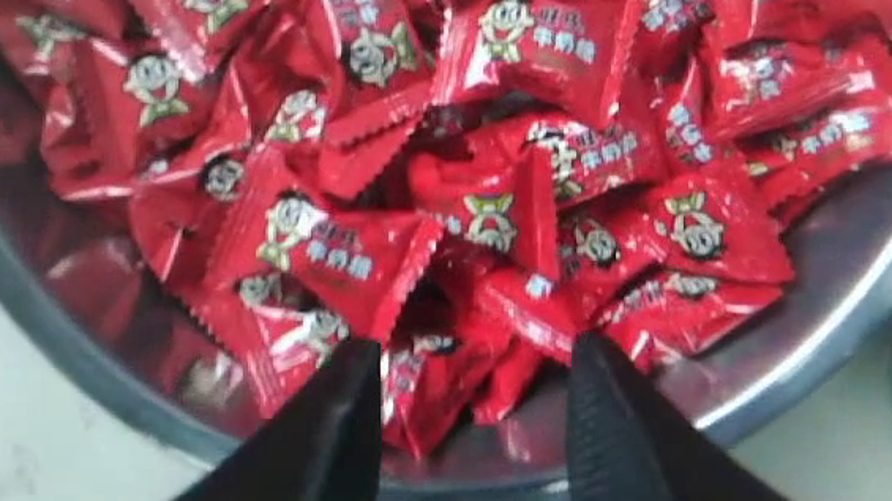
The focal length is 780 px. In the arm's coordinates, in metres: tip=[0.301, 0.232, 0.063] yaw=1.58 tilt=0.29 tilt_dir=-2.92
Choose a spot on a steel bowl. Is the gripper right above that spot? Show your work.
Steel bowl: at (63, 272)
Going straight down, the gripper lands at: (489, 308)
Error right in the picture: about -0.092 m
Error up in the picture: about 0.007 m
Picture right, in the arm's axes = (cos(yaw), sin(yaw)) = (cos(1.58), sin(1.58)) = (-0.009, 1.000)
Picture up, in the arm's axes = (-sin(yaw), cos(yaw)) = (-1.000, -0.009)
Move = error right * picture right + error up * picture up = -0.092 * (-0.009, 1.000) + 0.007 * (-1.000, -0.009) = (-0.006, -0.092) m
Target = tip + move = (0.301, 0.232) + (-0.006, -0.092) = (0.295, 0.140) m
Distance to move = sqrt((-0.006)^2 + (-0.092)^2) = 0.092 m
Lined up (within 0.02 m)? 0.092 >= 0.02, so no
